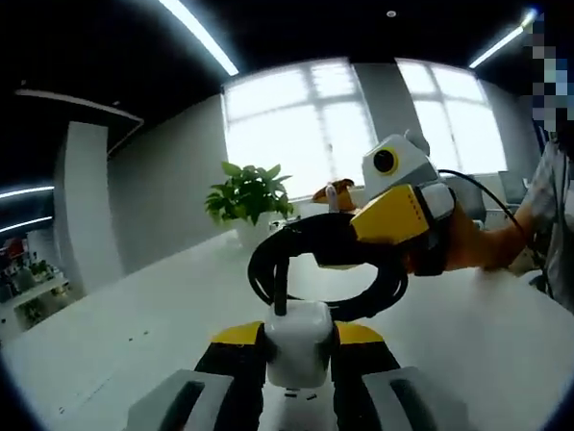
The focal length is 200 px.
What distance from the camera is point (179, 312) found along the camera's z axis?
309mm

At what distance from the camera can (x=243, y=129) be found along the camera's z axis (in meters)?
2.320

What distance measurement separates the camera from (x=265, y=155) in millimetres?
2318

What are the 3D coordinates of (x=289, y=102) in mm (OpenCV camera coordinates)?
(27, -1377, 2207)

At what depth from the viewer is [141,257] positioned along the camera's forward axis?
254.4 centimetres

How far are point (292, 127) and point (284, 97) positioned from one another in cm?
43.0

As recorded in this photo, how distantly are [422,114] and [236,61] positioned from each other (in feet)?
7.768

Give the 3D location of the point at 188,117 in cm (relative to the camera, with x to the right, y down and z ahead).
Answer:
(-130.3, -132.0, 226.6)

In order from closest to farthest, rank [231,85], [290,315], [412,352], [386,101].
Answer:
[290,315] → [412,352] → [386,101] → [231,85]

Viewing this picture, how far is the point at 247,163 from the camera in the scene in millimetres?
2352

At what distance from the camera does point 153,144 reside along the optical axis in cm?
235.6

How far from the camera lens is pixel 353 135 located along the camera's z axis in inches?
84.65

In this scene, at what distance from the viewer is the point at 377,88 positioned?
1929mm

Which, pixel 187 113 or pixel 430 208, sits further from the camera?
pixel 187 113

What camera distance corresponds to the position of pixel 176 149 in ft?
7.606

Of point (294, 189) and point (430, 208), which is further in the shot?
point (294, 189)

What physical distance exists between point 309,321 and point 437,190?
111mm

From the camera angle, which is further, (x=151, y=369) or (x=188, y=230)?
(x=188, y=230)

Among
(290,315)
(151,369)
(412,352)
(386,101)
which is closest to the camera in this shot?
(290,315)

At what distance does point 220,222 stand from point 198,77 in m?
2.308

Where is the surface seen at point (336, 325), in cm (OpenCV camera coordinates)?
(2.6, 5.9, 9.6)

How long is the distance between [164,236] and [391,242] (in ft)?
9.661

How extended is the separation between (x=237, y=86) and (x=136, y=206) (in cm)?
225.4
